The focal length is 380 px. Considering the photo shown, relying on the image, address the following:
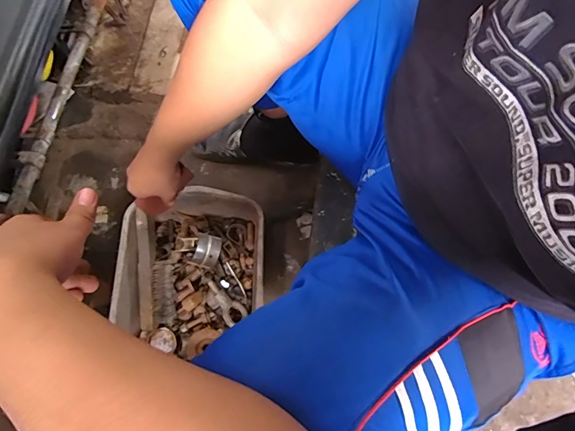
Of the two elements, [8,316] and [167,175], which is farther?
[167,175]

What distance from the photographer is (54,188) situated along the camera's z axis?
33.24 inches

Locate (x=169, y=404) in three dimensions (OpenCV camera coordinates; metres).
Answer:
(-0.060, 0.096, 0.198)

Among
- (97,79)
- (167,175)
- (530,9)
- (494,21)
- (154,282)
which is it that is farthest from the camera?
(97,79)

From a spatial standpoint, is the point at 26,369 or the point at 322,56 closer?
the point at 26,369

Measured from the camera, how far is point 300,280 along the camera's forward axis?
405 mm

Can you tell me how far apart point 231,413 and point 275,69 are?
0.314 metres

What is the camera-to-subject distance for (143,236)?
2.289 ft

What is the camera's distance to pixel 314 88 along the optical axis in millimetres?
451

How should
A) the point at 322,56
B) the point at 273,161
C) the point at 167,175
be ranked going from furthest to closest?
the point at 273,161, the point at 167,175, the point at 322,56

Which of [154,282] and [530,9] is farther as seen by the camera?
[154,282]

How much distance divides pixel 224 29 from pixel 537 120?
273mm

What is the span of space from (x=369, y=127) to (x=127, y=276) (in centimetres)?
49.9

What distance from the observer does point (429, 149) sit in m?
0.313

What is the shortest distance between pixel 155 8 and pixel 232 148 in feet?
1.654

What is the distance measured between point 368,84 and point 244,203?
0.362 m

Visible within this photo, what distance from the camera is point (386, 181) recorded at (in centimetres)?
44.9

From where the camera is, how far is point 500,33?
0.703 ft

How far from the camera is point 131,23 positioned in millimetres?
993

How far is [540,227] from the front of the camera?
0.210 meters

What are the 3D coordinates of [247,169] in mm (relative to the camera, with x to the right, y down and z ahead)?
(-91, -104, 869)

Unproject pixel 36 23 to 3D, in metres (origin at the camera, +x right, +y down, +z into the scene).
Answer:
(-0.388, -0.297, 0.602)

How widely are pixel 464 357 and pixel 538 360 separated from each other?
0.106 meters
